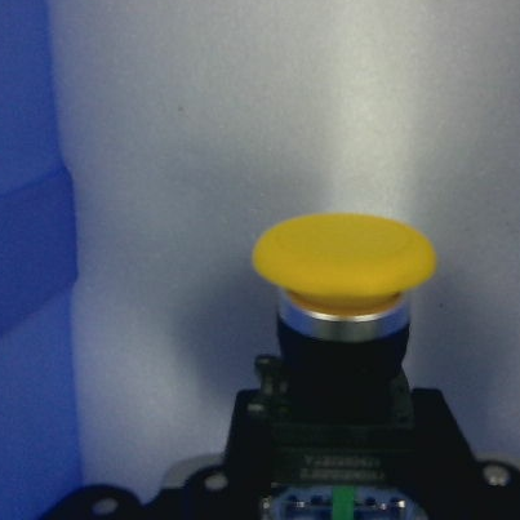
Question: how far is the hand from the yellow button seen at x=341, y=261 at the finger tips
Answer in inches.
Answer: 2.1

